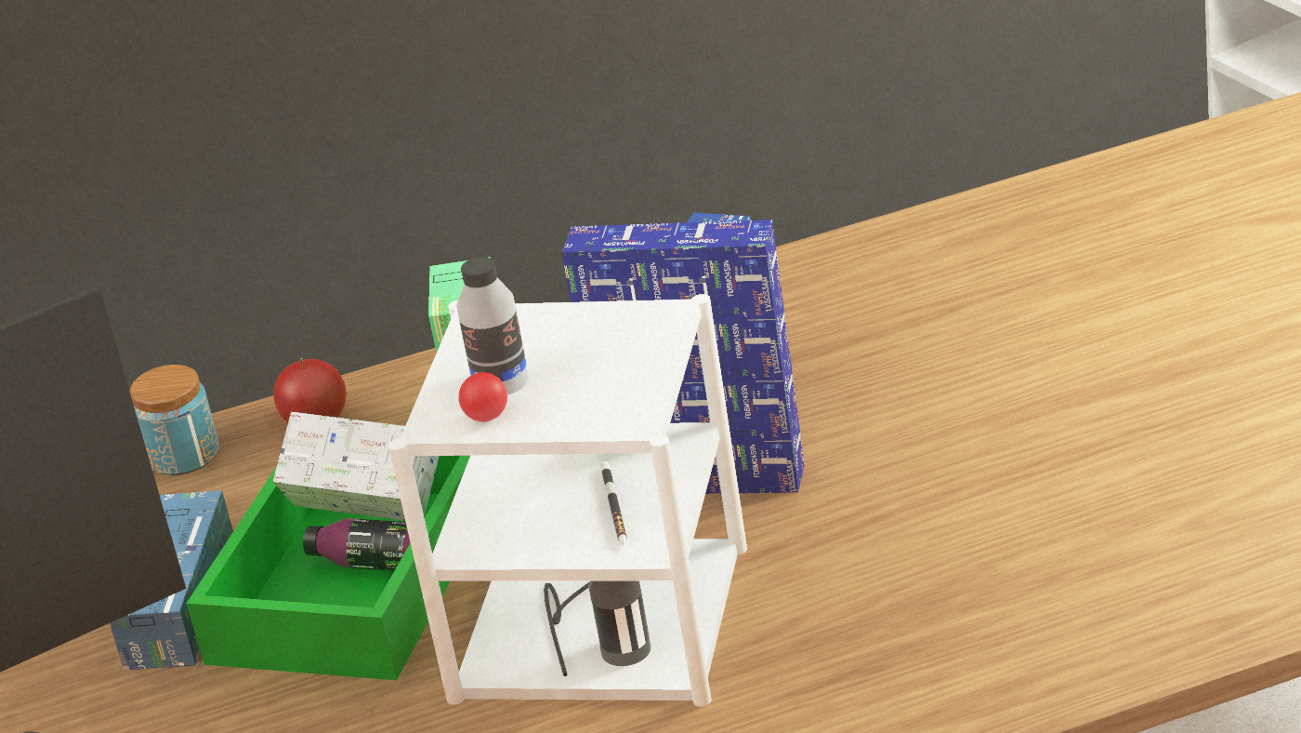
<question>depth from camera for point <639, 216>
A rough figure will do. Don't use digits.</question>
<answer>Eleven feet.</answer>
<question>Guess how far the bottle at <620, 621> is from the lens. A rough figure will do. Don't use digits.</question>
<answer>Eight feet.</answer>
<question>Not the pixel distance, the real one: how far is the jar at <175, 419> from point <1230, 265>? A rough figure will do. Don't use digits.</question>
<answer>Four feet.</answer>
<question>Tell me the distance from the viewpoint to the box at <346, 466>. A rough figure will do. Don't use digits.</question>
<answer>Nine feet.</answer>
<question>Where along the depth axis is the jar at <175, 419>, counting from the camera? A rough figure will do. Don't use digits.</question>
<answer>Nine feet.</answer>
